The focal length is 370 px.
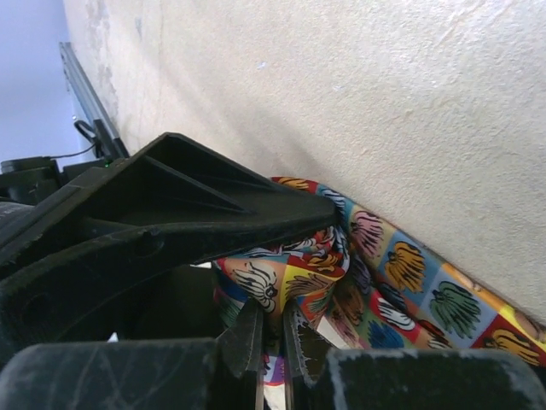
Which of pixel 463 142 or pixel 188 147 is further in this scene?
pixel 188 147

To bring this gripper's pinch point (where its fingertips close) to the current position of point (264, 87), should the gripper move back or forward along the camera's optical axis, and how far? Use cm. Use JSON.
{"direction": "forward", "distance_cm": 4.0}

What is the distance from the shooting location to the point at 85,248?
10.1 centimetres

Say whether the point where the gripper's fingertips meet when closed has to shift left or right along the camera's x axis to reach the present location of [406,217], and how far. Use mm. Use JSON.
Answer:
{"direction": "right", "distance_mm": 47}

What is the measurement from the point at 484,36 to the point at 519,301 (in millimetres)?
76

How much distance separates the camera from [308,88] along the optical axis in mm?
160

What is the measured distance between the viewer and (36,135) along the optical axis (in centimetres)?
72.8

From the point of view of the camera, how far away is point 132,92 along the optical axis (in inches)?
15.13

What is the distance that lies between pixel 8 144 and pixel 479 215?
2.732ft

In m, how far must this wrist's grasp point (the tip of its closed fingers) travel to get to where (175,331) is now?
0.05

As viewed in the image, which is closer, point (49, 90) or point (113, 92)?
point (113, 92)

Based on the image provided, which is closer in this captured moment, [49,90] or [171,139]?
[171,139]

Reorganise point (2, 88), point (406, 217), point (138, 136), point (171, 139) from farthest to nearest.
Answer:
1. point (2, 88)
2. point (138, 136)
3. point (171, 139)
4. point (406, 217)

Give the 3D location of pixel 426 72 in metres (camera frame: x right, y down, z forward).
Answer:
(0.047, -0.041, 0.112)

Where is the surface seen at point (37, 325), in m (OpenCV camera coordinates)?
(-0.059, 0.030, 0.092)

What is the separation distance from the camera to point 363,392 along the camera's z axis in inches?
1.31

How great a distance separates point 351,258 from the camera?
156mm

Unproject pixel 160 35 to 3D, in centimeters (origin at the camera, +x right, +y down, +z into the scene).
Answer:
(-8.5, -12.8, 28.1)

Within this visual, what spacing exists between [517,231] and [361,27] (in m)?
0.08

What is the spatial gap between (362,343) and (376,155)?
8.3cm

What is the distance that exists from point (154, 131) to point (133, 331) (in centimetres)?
23.8

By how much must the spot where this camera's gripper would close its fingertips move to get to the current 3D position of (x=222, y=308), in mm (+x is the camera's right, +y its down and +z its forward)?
(-23, 7, 15)

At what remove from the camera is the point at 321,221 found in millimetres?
147

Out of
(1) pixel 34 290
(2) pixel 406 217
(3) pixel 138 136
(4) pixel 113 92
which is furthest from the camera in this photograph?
(4) pixel 113 92

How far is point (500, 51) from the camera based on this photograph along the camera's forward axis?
0.09 m

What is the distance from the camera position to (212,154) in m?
0.16
